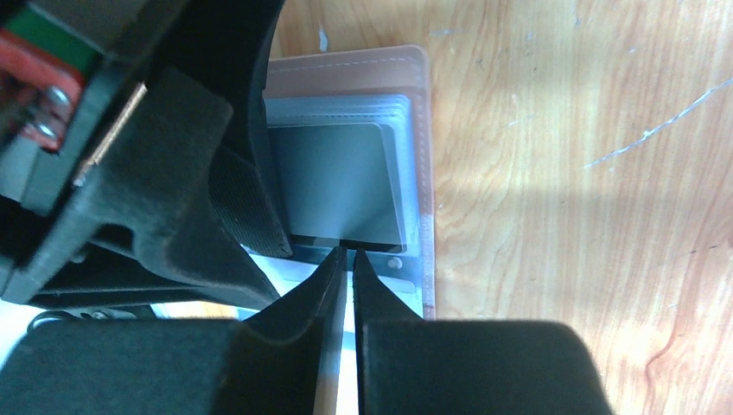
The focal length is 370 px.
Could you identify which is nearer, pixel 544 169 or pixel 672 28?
pixel 672 28

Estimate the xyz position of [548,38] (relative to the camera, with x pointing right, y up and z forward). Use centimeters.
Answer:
(5.1, 4.6, 10.2)

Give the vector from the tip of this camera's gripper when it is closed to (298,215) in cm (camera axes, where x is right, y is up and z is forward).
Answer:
(-2.0, 1.5, 0.1)

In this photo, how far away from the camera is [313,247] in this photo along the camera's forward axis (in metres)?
0.156

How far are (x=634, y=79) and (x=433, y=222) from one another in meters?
0.075

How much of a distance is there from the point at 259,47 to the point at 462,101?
0.065m

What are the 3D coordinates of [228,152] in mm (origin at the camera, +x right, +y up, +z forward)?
(-39, 15, 107)

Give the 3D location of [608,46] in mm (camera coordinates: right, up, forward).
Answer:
(66, 43, 99)

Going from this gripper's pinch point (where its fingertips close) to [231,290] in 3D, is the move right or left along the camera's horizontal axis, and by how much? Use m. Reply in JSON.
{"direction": "left", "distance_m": 0.039}

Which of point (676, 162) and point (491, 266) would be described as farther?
point (491, 266)

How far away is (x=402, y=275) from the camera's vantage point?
5.94 inches

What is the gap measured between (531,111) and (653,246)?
2.38 inches

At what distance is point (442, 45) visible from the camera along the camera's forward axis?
112 mm

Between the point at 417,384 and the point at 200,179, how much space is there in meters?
0.039

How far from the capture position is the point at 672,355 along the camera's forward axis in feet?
0.442

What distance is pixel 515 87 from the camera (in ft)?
0.363

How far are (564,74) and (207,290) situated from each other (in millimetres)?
132

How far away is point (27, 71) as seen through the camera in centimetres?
4.1

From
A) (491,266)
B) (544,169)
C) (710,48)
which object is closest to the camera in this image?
(710,48)

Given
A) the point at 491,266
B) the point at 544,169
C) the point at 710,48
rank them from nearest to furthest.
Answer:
the point at 710,48, the point at 544,169, the point at 491,266

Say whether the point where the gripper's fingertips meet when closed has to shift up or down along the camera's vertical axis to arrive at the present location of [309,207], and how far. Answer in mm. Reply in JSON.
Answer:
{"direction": "up", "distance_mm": 19}

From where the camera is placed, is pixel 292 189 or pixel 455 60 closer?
pixel 455 60

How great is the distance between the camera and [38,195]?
6.2cm

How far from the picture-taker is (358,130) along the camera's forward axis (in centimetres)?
12.7

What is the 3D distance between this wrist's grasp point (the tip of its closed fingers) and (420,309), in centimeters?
3.9

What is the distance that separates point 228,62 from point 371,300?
0.208 feet

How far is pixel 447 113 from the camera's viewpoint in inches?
4.76
